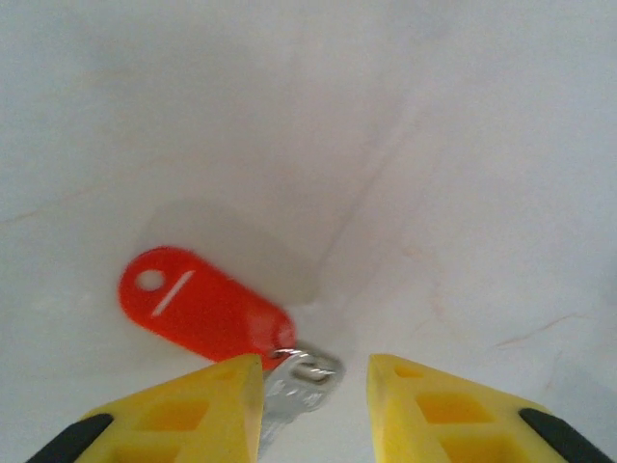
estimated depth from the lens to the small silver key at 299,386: 11.6 centimeters.
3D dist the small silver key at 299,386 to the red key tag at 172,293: 5.1 centimeters.
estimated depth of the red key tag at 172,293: 9.1 centimeters.
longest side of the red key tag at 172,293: 4.7 centimeters.
